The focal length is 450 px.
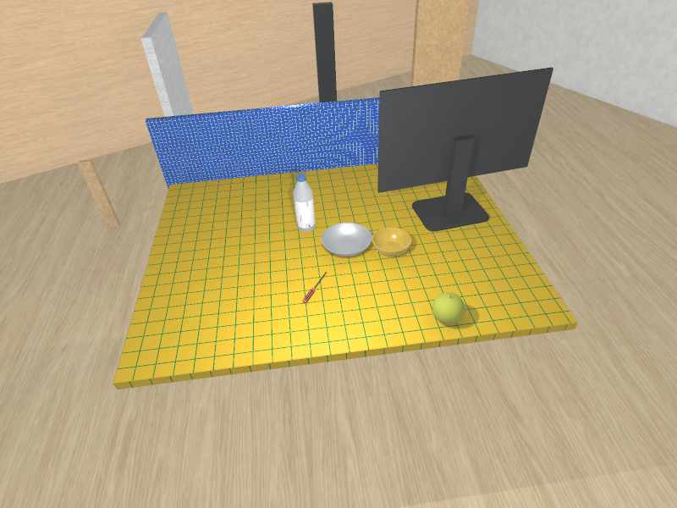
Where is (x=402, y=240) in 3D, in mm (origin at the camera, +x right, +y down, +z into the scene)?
(198, -43, 1400)

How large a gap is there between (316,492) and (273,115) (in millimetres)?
1366

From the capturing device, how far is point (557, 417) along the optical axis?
5.990ft

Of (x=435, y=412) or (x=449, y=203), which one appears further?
(x=435, y=412)

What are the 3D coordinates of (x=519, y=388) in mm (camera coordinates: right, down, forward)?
(772, 573, 1933)

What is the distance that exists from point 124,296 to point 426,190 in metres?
1.741

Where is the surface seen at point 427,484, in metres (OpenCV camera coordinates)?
(0.326, 0.841, 1.651)

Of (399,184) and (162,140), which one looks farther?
(162,140)

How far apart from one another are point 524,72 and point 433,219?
1.625 feet

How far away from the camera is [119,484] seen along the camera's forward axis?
1694 millimetres

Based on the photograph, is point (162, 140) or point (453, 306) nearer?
point (453, 306)

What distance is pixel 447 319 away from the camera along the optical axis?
3.681 ft

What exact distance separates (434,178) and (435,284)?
1.164 ft

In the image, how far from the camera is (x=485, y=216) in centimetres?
148.3

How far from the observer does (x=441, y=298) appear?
113.3cm

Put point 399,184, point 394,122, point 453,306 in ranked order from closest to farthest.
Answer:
1. point 453,306
2. point 394,122
3. point 399,184

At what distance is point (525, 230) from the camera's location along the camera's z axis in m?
2.735

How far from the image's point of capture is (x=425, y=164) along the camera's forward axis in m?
1.371

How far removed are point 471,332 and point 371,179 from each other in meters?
0.769

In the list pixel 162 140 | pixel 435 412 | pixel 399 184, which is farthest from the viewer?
pixel 435 412

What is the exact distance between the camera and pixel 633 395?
1886 mm

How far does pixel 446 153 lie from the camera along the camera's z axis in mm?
1365

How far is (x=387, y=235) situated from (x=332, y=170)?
46.9 centimetres
